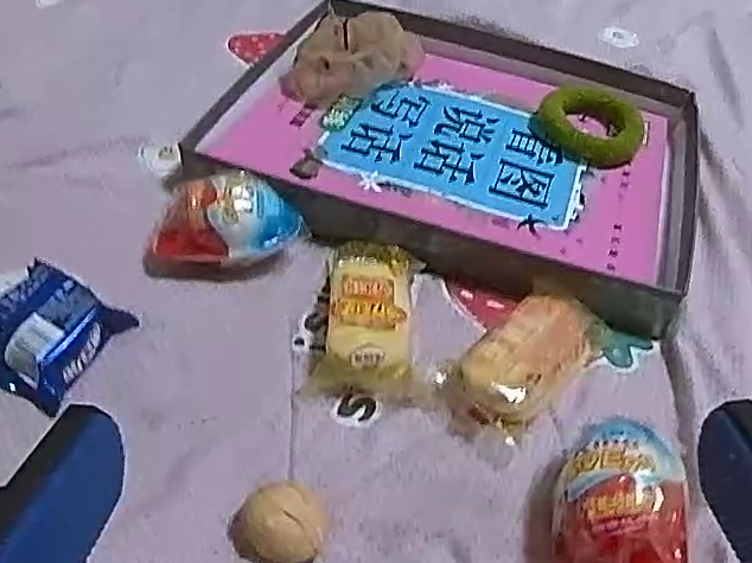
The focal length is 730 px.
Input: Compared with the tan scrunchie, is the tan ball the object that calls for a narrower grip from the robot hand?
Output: yes
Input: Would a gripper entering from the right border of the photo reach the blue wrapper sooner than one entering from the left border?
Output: no
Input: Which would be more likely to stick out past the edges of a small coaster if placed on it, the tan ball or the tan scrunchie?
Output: the tan scrunchie
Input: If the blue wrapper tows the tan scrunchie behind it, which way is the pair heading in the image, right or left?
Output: left
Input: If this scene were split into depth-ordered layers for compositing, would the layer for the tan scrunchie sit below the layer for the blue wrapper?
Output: yes
